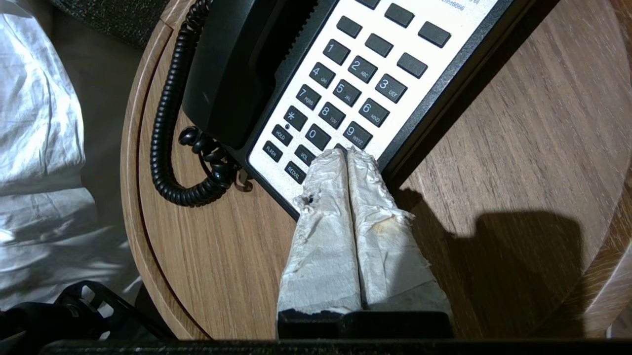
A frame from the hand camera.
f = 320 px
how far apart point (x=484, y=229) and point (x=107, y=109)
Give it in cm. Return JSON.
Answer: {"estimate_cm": 52.6}
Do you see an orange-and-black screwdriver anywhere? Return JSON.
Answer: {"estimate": false}
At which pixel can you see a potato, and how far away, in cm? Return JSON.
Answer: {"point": null, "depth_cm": null}
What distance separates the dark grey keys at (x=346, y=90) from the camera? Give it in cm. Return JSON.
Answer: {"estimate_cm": 17.7}
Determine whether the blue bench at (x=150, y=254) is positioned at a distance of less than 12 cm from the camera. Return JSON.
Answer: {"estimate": null}
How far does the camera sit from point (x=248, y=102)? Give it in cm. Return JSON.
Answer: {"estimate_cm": 19.8}
